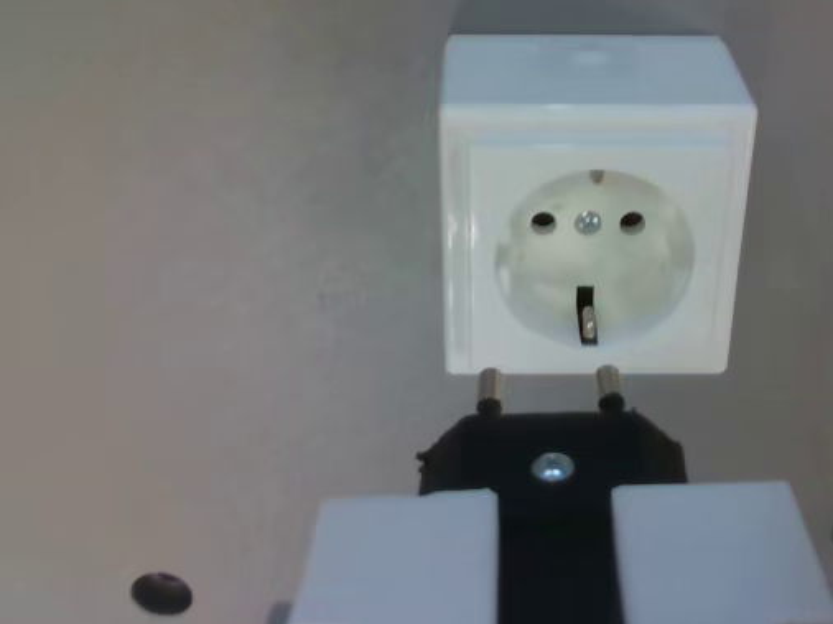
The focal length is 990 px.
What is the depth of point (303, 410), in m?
0.266
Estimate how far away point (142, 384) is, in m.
0.262
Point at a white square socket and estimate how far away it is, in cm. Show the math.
Pixel: (598, 152)
Opposite edges: (443, 204), (744, 204)
Apparent size = 744 - 443 = 301 px
Actual size ≈ 5.5 cm
Depth = focal length * actual size / apparent size = 990 * 5.5 / 301 = 18.1 cm
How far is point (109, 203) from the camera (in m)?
0.239
